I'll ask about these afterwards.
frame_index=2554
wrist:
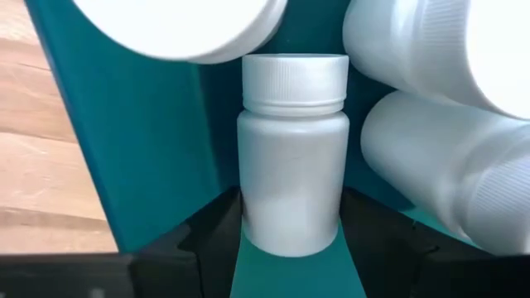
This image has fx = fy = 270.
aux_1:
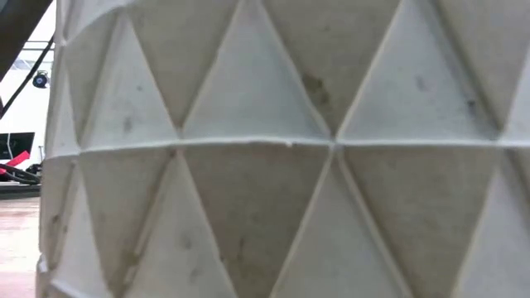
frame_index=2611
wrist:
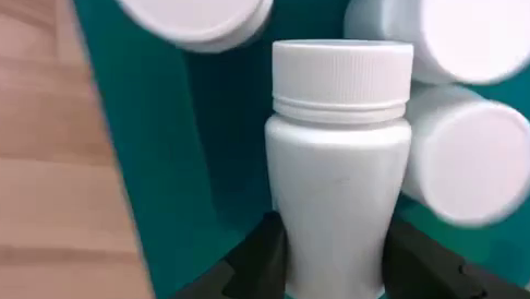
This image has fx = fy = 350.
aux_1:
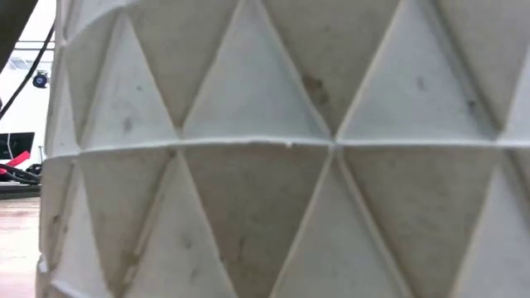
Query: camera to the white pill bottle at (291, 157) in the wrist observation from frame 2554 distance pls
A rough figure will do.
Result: About 80 mm.
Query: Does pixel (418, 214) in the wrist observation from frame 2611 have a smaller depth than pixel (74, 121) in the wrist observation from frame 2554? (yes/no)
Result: No.
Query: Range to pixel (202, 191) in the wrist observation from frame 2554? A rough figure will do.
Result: About 132 mm.
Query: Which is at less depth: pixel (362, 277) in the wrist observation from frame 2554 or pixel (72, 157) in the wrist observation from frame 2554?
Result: Pixel (362, 277) in the wrist observation from frame 2554.
